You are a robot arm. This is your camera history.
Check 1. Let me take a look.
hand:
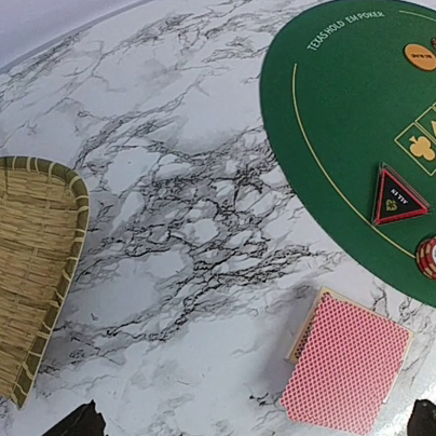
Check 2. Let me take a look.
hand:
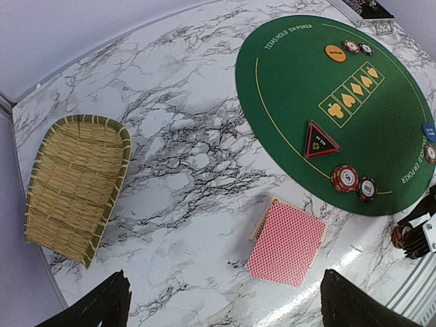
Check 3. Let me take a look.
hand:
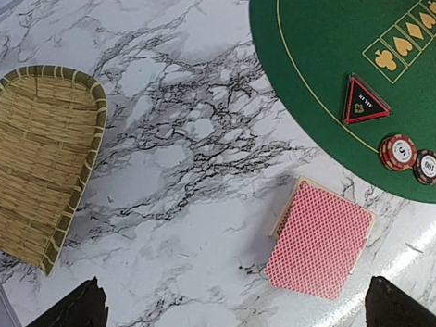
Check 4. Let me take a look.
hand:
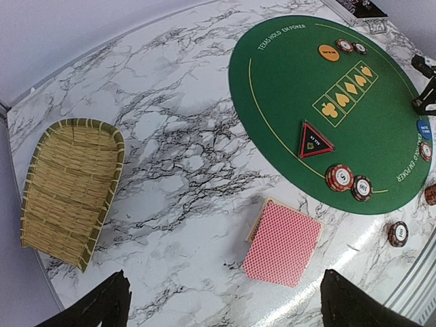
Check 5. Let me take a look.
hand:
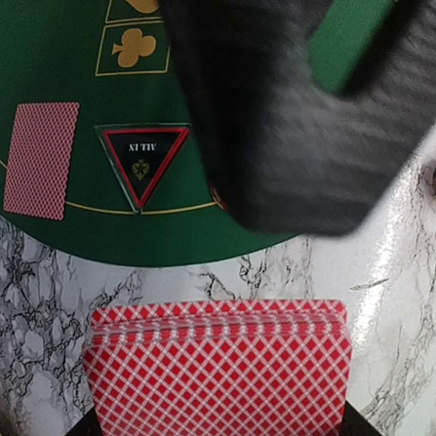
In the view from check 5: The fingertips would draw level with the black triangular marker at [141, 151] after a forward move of 0.150m.
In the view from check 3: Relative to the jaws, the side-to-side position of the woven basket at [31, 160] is 0.223m to the left.
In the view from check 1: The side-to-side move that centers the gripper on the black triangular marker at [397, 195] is 0.140m to the right.
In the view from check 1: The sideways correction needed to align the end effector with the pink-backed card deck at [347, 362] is 0.070m to the right.
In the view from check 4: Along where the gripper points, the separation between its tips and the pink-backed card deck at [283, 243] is 0.138m.
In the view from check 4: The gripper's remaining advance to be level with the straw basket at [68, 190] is 0.189m.
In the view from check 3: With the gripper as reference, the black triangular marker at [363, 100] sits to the right.
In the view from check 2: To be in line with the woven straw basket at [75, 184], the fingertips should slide 0.224m to the left.
